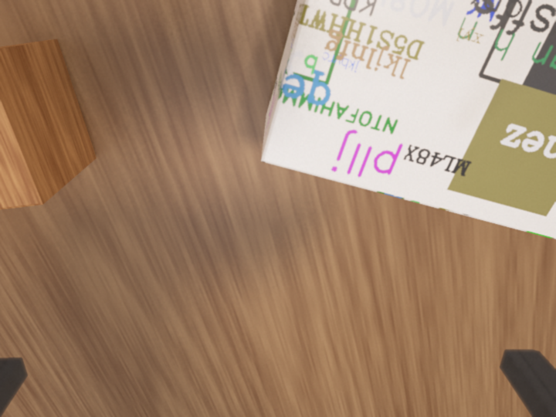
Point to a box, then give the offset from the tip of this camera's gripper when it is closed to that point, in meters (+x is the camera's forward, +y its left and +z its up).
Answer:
[424, 103], offset (0.050, -0.046, 0.059)

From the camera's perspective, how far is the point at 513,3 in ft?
0.382

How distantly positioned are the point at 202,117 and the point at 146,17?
0.046m

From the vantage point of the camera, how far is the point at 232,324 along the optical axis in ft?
0.810

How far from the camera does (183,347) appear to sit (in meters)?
0.254

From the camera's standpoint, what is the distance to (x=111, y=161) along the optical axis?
0.203 meters

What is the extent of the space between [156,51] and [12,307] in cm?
16.8

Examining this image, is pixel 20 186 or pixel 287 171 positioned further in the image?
pixel 287 171

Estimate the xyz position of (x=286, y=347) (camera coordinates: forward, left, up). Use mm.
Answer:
(254, -5, -83)

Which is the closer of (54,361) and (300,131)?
(300,131)

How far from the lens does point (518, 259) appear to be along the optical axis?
0.227 meters

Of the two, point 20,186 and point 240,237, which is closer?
point 20,186

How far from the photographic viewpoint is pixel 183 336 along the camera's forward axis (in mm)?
251

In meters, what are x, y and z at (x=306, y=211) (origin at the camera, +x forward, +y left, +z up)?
(0.215, -0.014, -0.001)

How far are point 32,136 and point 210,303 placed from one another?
0.418 ft

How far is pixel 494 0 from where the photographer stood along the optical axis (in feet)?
0.381

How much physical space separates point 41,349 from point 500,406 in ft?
0.948

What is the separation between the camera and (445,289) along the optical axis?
0.235 meters
